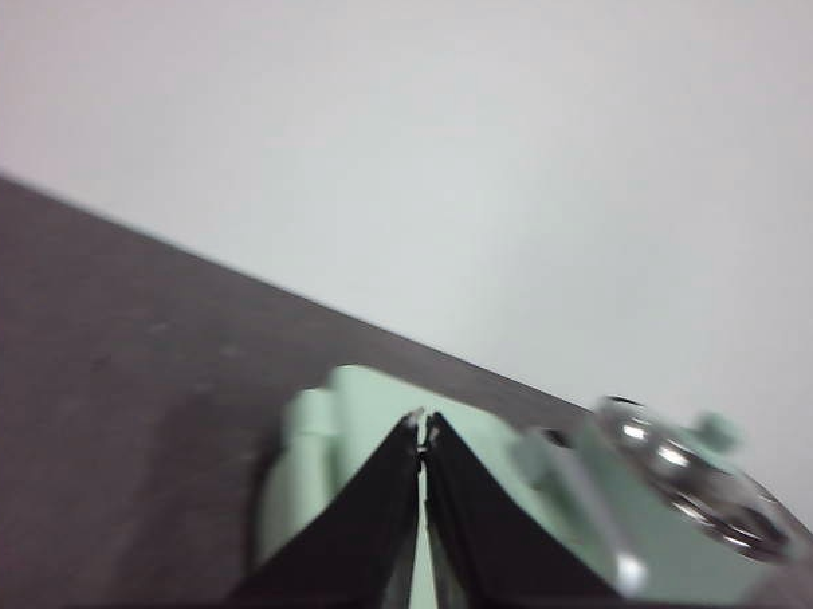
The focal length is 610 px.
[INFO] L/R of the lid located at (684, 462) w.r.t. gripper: Right.
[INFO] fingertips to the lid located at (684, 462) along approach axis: 26.0 cm.
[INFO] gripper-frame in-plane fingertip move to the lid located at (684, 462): 18.6 cm right; 19.8 cm down.
